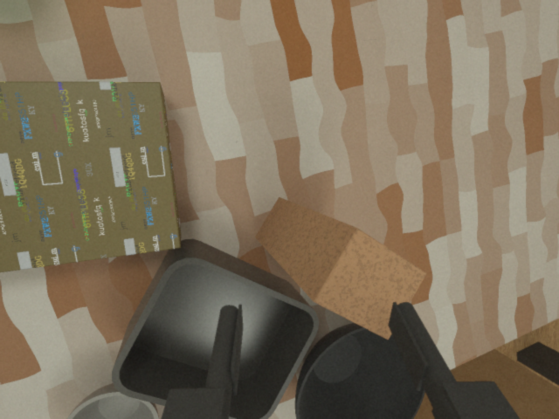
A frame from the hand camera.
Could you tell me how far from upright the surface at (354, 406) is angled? about 39°
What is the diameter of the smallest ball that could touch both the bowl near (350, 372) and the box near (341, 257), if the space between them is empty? about 6cm
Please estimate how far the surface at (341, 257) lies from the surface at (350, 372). about 30cm
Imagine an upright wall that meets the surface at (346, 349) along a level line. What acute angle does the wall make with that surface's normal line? about 0°
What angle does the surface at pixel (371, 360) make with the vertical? about 44°
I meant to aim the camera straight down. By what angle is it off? about 19°
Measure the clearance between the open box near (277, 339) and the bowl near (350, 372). about 1cm
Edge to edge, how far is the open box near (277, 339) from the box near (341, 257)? about 3cm
